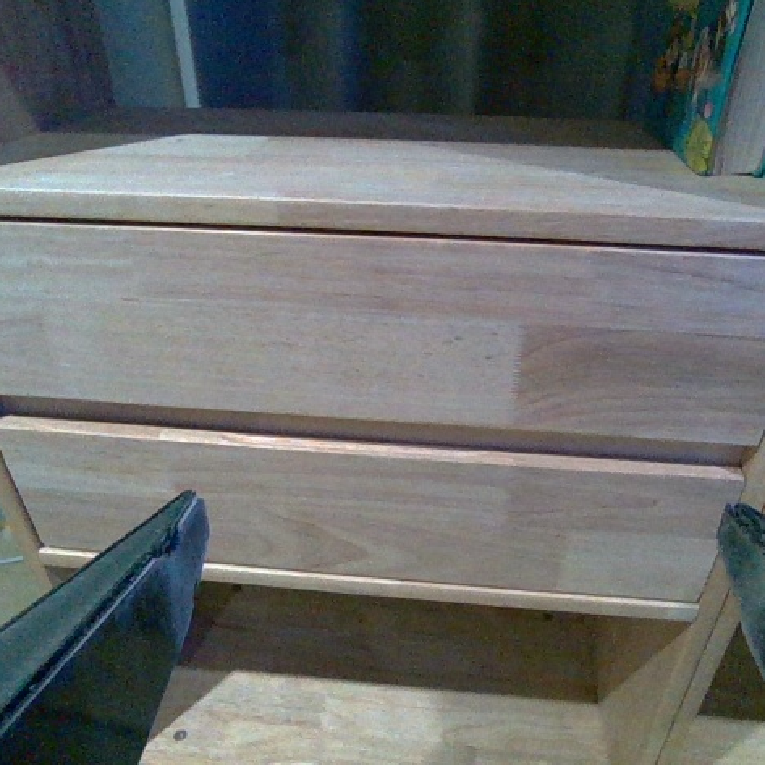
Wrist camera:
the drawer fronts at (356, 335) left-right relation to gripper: left
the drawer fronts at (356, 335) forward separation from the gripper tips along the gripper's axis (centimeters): 29
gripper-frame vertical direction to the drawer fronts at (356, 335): down
